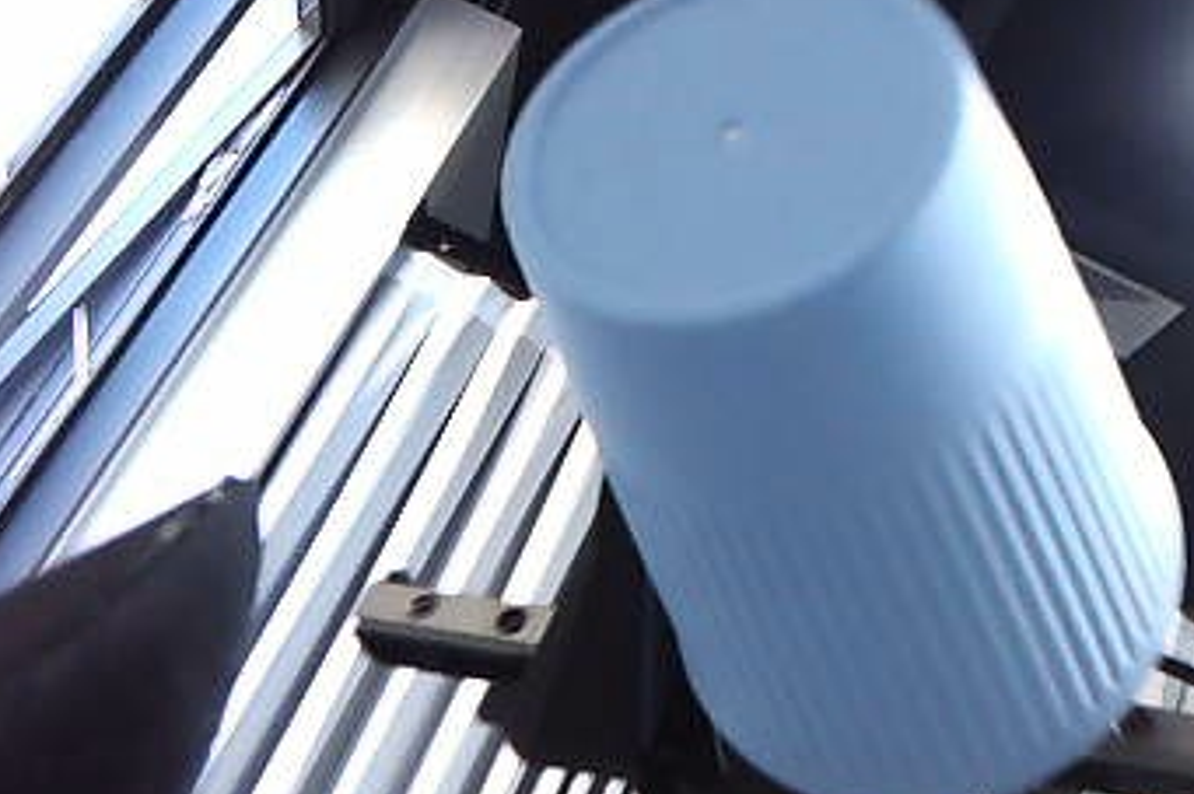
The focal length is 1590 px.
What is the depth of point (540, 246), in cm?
20.6
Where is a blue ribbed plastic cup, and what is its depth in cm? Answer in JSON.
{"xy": [891, 477], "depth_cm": 19.9}
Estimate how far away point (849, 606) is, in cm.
20.7
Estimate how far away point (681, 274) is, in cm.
19.6
